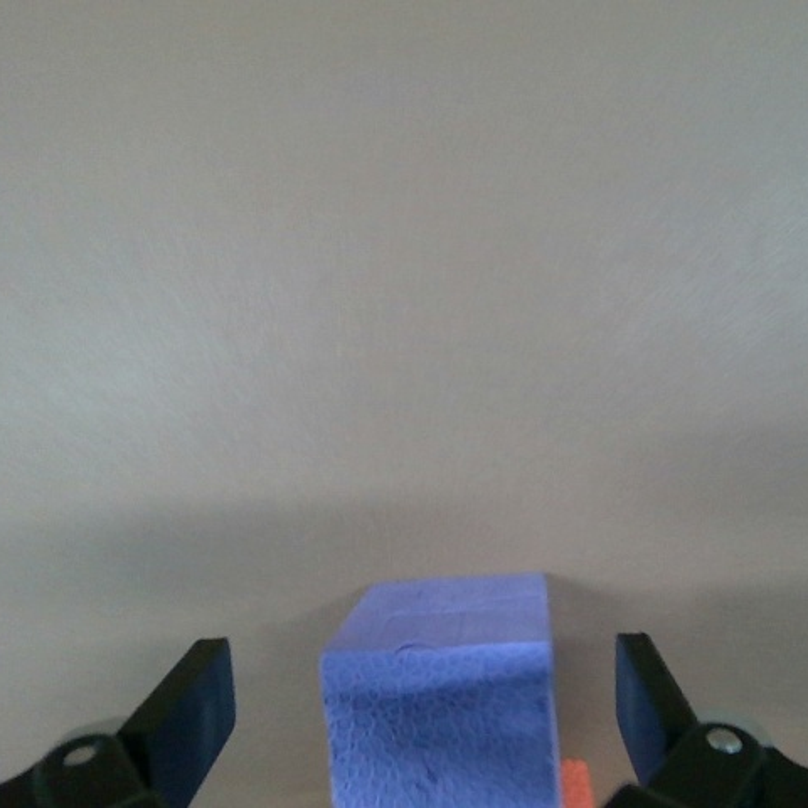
Reaching the purple block at (441, 691) means the fingers travel 0.004 meters to the right, 0.004 meters down and 0.015 meters back.
